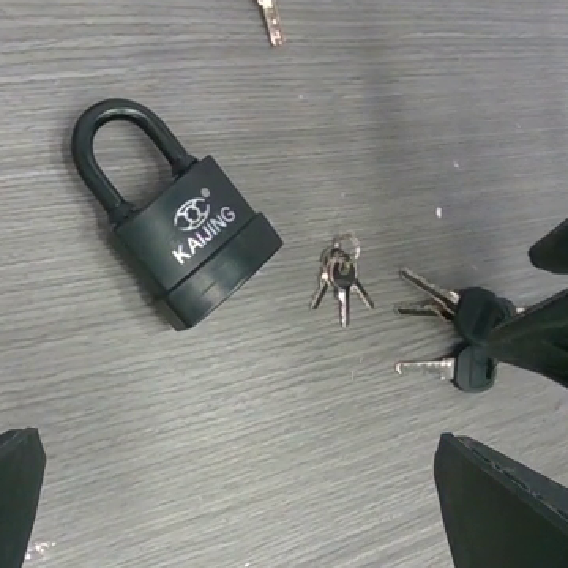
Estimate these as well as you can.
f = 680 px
Q1. Check this for me: is the black padlock wider than 10 centimeters? Write 1 for yes and 0 for no.
A1. 0

Q2. With respect to the picture, does the black padlock head down or up to reach the thin key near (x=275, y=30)?
A2. Up.

Q3. To place the black padlock at the horizontal centre of the image, should we move it left or right?
A3. Right.

